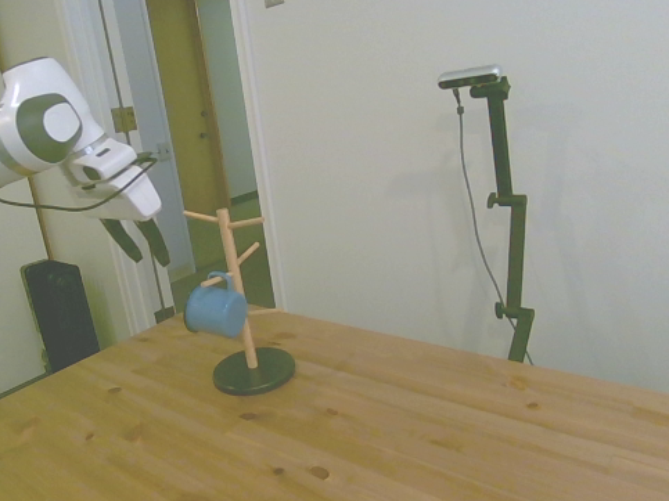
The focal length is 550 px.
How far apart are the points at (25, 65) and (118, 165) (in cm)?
17.1
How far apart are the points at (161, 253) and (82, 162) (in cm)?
18.8
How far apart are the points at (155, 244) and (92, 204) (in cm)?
12.2
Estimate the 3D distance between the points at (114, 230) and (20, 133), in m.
0.267
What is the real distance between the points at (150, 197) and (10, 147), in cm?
19.2
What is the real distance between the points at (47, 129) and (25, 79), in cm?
8.6
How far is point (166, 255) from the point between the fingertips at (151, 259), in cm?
4.5
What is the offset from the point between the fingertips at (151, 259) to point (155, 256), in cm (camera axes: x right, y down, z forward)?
1.9, -0.6, -4.5
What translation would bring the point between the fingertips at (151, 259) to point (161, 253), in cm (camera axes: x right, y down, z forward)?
2.6, -1.1, -4.0
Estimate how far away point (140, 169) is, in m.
0.790
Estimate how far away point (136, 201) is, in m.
0.779
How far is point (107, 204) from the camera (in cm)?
83.8
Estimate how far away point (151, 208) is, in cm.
79.6
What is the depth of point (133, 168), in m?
0.787
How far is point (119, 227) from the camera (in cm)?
90.9
